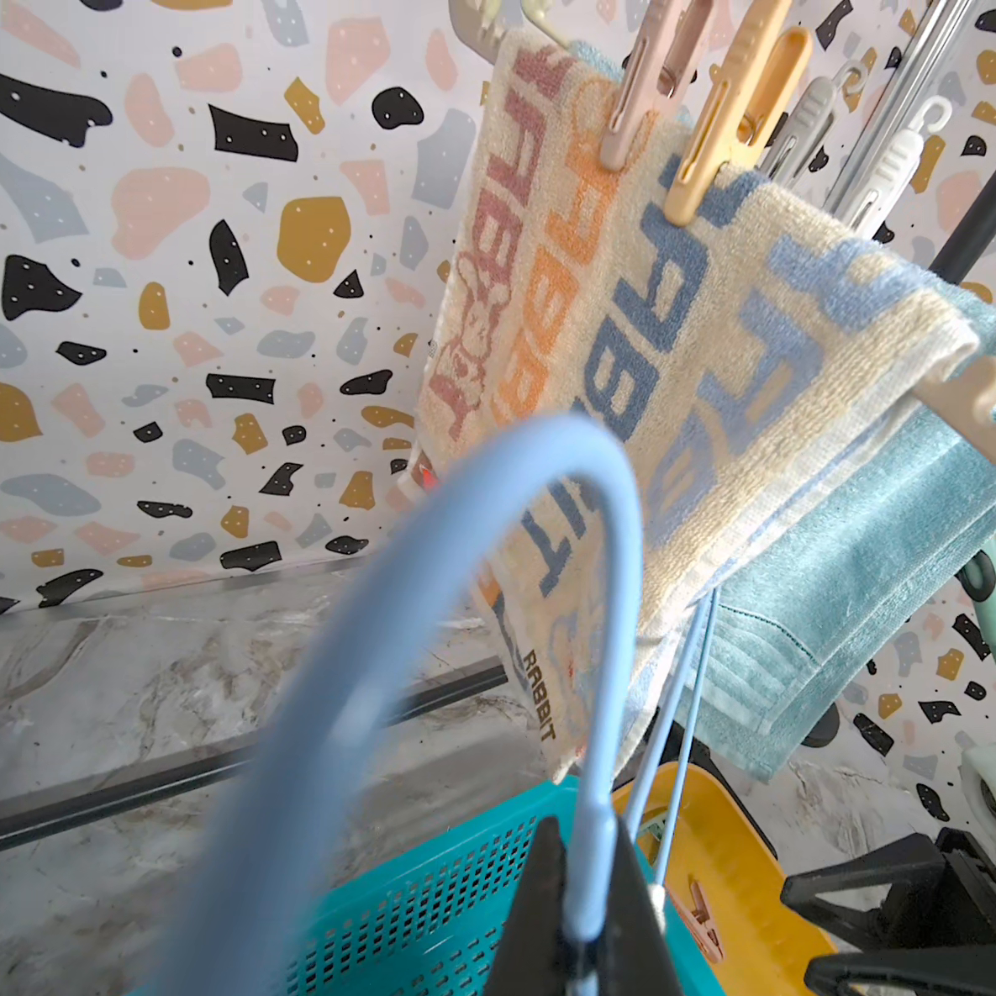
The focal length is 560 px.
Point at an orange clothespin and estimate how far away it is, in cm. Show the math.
Position in the image: (753, 86)
Opposite edges: (707, 100), (770, 132)
Size in pixels = √((770 - 707)² + (132 - 100)²) = 71 px
True size ≈ 2.4 cm
Distance = focal length · true size / size in pixels = 560 · 2.4 / 71 = 18.9 cm
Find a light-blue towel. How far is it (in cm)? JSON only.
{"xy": [820, 600], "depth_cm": 29.7}
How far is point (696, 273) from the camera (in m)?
0.199
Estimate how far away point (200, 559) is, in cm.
55.7
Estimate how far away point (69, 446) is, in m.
0.430
